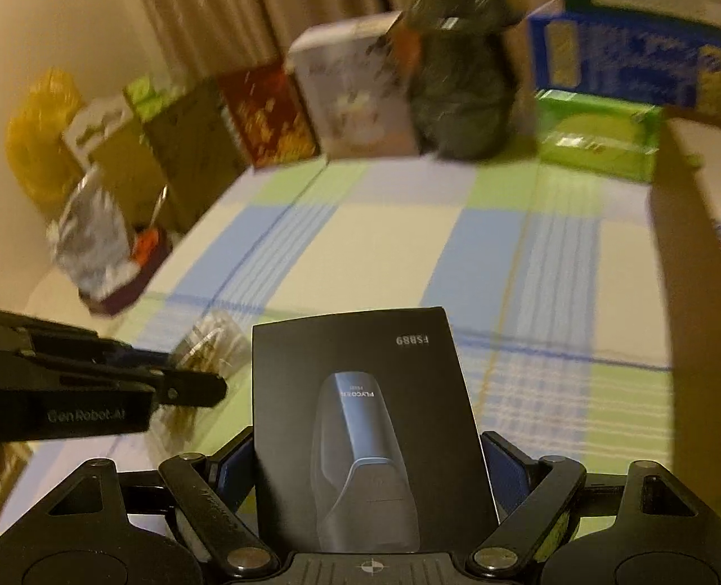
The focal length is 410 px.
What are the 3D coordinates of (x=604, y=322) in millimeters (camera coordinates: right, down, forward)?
(190, 20, 290)

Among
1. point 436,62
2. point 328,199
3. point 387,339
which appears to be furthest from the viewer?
point 328,199

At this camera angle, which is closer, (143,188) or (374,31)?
(374,31)

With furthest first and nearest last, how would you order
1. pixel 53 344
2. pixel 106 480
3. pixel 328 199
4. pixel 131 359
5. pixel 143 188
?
1. pixel 143 188
2. pixel 328 199
3. pixel 131 359
4. pixel 53 344
5. pixel 106 480

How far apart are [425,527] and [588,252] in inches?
12.79

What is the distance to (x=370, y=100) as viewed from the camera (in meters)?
0.49

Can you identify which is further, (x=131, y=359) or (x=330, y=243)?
(x=330, y=243)

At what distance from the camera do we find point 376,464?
0.378 ft

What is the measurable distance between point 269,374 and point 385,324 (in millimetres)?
44

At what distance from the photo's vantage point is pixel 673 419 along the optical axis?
21.7cm

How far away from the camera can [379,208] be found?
18.60 inches

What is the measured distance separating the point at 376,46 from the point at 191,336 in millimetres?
399

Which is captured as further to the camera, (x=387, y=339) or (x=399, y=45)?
(x=399, y=45)

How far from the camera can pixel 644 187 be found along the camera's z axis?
1.298 feet

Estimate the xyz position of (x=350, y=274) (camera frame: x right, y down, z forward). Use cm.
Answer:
(-1.0, -1.7, 40.3)

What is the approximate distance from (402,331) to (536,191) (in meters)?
0.36

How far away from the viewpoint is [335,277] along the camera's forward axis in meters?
0.41

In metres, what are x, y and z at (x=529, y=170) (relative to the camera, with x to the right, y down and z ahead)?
(0.200, -0.150, 0.463)

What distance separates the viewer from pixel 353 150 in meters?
0.56

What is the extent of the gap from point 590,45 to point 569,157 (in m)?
0.14

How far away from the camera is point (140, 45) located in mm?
1547

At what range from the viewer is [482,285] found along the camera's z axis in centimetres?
35.1

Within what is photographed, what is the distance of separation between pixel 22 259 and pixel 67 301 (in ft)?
1.33
